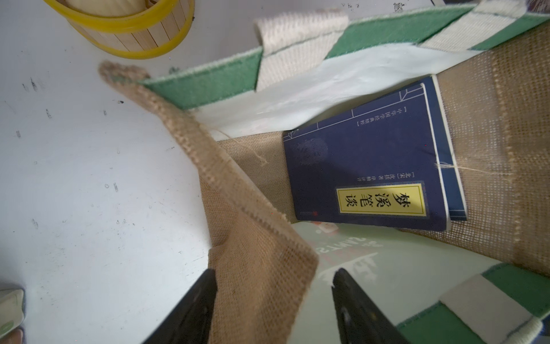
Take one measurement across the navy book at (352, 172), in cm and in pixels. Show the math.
Physical size ~ 19.2 cm
Endpoints: (291, 187), (452, 150)
Apparent size = sqrt((452 - 291)**2 + (187 - 150)**2) = 165 px
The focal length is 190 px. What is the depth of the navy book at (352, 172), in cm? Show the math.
Distance = focal length * physical size / apparent size = 190 * 19.2 / 165 = 22.1 cm
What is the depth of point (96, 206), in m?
0.260
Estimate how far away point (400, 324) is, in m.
0.129
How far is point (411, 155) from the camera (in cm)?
18.6
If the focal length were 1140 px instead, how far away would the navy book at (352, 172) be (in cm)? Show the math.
Distance = focal length * physical size / apparent size = 1140 * 19.2 / 165 = 132.7 cm
